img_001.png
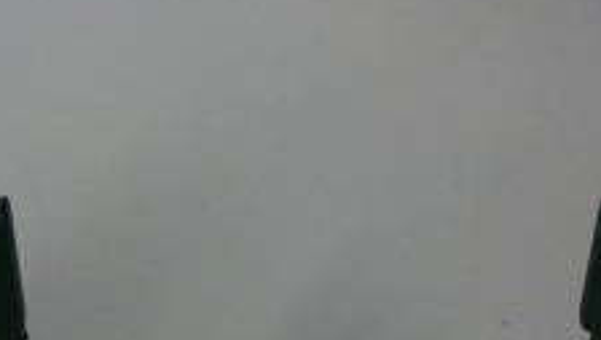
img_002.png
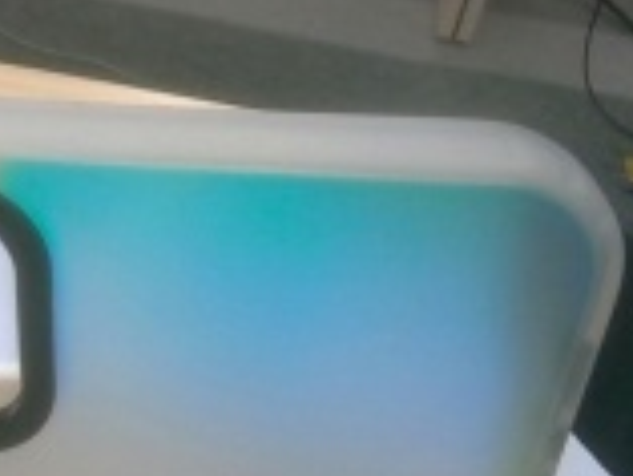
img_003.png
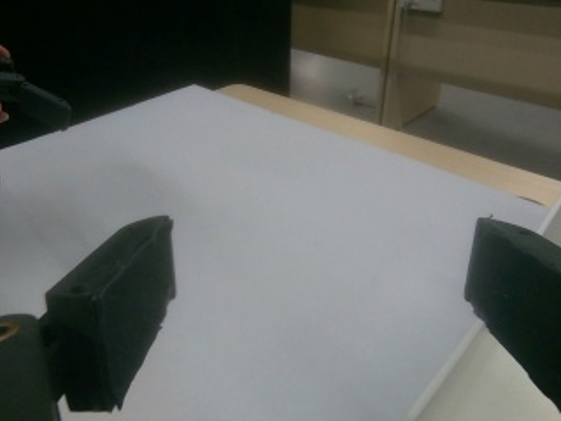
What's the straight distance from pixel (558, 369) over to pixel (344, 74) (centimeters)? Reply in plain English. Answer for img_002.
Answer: Looks like 148 centimeters.
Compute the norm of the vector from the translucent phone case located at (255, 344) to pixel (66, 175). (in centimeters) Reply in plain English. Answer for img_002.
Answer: Just about 2 centimeters.
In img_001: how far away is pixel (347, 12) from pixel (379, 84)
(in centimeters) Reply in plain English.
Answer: approx 6 centimeters
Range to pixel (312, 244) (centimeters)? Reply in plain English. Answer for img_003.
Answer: Somewhere near 33 centimeters.
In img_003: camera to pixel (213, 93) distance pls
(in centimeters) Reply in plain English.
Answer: Approximately 63 centimeters.
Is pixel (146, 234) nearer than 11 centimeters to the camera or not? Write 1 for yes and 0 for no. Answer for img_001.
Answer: 0
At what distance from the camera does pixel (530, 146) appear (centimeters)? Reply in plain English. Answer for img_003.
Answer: I'd estimate 181 centimeters.
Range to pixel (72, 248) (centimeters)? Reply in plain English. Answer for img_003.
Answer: That's 34 centimeters.
